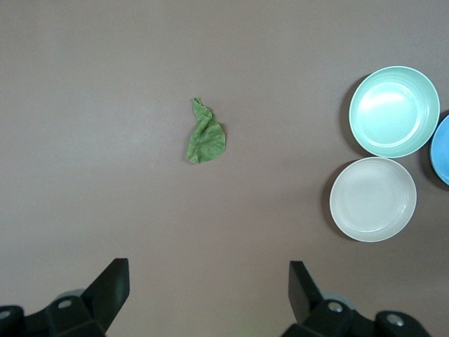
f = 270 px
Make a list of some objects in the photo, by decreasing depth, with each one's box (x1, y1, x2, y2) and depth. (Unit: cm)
1. white plate: [330, 157, 417, 242], 63.0 cm
2. green leaf: [187, 98, 226, 164], 61.2 cm
3. mint green plate: [349, 66, 440, 158], 60.6 cm

